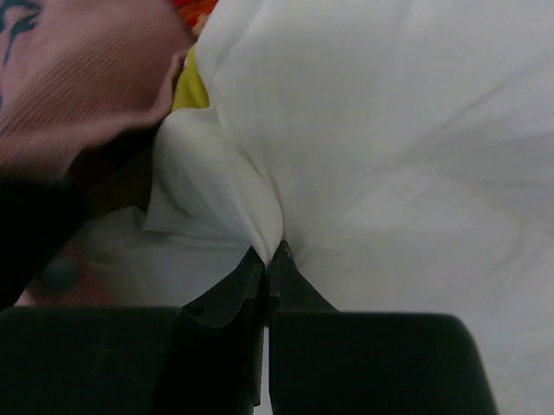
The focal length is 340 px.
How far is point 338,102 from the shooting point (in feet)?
0.427

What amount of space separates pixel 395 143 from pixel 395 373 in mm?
114

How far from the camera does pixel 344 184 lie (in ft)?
0.449

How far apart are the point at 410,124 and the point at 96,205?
0.135m

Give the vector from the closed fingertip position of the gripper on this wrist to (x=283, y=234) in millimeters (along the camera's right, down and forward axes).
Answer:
(5, -7, -10)

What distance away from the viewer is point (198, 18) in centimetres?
26.2

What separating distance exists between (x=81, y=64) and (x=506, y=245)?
0.571ft

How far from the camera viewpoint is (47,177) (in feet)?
0.330

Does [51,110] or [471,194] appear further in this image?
[471,194]

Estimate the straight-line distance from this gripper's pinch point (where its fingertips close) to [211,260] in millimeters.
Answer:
27

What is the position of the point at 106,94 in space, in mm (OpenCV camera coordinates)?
(-64, -39, 120)

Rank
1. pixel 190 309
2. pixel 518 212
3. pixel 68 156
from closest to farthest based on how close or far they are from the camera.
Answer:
pixel 190 309 < pixel 68 156 < pixel 518 212

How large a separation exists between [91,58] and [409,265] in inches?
5.66

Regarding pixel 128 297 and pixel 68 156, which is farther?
pixel 128 297

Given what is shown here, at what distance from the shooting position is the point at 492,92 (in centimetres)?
12.2

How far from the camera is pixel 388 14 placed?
122mm

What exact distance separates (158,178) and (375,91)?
9.4 cm

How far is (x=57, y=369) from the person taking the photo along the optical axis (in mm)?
30

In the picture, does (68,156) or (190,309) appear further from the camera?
(68,156)

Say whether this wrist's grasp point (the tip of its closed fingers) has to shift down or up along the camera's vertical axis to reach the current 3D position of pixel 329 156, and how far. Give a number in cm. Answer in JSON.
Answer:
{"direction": "up", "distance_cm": 3.8}

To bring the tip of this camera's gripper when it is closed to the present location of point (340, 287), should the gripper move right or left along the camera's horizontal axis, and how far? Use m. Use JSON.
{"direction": "right", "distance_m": 0.030}

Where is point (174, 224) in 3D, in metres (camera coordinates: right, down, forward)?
(-0.048, 0.008, 0.147)

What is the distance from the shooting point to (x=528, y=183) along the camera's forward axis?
0.130 metres

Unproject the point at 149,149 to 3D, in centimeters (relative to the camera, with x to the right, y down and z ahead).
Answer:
(-5.8, -2.4, 14.6)

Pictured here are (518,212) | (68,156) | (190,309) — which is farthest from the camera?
(518,212)

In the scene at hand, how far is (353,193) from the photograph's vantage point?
137 mm
